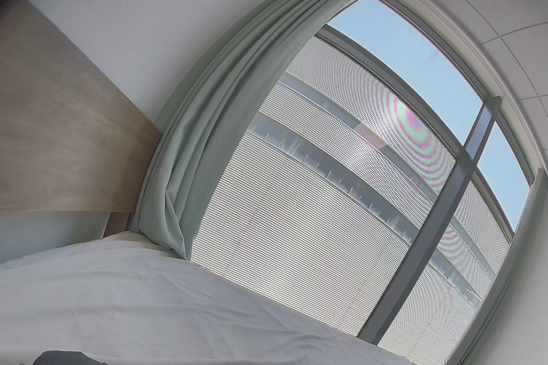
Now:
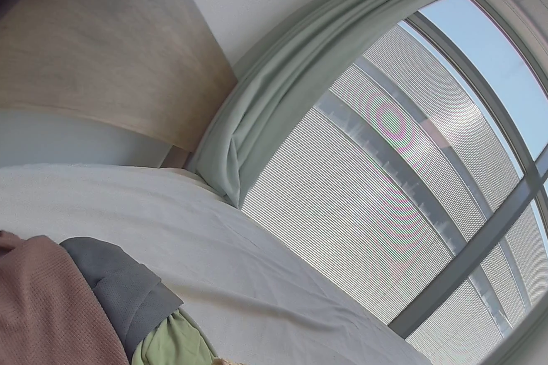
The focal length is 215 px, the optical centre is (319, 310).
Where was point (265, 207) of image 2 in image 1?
[213, 249]
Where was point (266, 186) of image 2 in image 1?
[209, 231]
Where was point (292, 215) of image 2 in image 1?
[240, 254]
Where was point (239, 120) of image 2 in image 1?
[170, 174]
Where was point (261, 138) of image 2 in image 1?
[195, 187]
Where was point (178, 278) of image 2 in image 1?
[137, 361]
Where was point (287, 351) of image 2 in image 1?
out of view
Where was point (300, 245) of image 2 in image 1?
[254, 280]
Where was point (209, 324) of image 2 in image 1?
out of view
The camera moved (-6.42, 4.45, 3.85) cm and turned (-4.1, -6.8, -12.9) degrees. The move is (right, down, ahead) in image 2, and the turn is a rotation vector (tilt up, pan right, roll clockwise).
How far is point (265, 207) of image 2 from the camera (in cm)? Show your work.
Same point in image 1: (213, 249)
Lens distortion: too large to triangulate
Depth: about 101.1 cm
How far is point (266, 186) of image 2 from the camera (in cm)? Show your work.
Same point in image 1: (209, 231)
Lens distortion: too large to triangulate
Depth: about 95.8 cm
